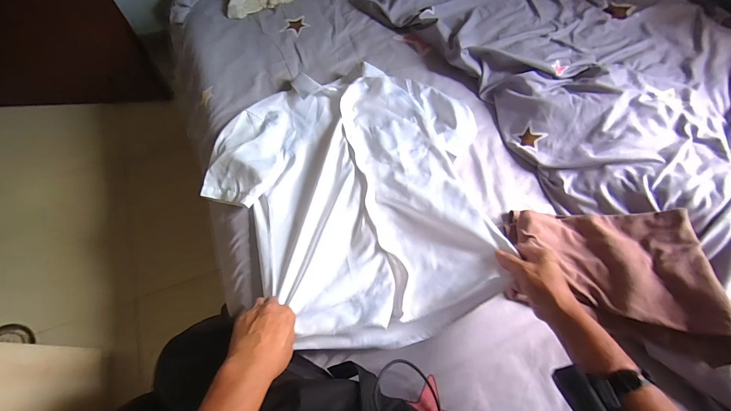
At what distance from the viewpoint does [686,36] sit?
0.797 m

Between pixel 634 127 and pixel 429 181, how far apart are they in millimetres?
452

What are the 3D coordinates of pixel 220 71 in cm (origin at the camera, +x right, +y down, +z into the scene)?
(-38.3, -35.4, 82.4)

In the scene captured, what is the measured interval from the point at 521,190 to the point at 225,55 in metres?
0.833

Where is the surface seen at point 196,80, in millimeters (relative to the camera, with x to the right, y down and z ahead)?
(-453, -334, 836)

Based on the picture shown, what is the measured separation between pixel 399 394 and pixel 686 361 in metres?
0.459

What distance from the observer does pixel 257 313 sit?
0.431m

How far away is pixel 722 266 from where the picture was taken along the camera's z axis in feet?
1.742

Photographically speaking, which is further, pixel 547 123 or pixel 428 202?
pixel 547 123

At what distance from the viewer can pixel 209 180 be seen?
2.236 ft

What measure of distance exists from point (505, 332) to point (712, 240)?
404mm

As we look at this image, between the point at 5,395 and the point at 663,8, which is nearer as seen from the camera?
the point at 5,395

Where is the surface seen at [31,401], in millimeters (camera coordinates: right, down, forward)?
(-667, 392, 623)

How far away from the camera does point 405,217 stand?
2.038 feet

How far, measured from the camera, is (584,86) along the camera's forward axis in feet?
2.388

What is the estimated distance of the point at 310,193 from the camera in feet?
2.122

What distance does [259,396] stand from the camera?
356mm

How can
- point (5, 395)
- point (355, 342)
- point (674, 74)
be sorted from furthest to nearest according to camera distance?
point (674, 74) → point (5, 395) → point (355, 342)

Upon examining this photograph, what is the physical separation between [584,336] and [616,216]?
35.7cm

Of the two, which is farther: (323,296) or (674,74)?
(674,74)

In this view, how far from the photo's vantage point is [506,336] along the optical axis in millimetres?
564

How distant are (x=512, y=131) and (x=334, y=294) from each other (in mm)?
564

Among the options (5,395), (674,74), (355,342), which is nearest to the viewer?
(355,342)
